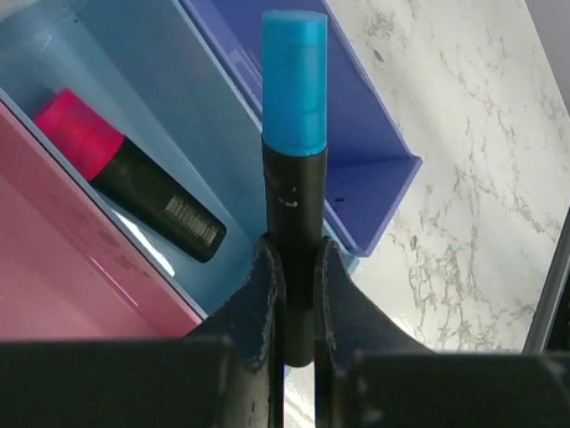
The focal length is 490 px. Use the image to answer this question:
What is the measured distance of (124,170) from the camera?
0.723ft

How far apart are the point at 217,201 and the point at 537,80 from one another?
1.539 ft

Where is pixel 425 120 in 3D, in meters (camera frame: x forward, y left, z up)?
(0.407, -0.120, 0.079)

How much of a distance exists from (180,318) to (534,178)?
1.600 ft

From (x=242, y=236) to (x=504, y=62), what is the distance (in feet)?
1.26

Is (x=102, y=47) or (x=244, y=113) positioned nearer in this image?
(x=244, y=113)

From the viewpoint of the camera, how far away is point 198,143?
9.54 inches

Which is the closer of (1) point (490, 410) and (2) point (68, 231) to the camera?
(1) point (490, 410)

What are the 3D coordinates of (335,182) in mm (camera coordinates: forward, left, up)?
(304, -32, 20)

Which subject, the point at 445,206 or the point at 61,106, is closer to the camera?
the point at 61,106

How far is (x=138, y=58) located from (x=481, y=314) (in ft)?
1.28

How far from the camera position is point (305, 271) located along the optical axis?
0.13 m

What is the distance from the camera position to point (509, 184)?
0.50 m

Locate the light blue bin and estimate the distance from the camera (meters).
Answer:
(115, 40), 0.219 meters

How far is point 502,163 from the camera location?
1.623 ft

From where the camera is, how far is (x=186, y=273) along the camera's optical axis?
25.9 cm

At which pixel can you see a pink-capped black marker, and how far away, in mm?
(134, 181), 224 mm

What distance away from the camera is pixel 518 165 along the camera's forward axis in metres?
0.52

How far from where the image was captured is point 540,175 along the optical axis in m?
0.56
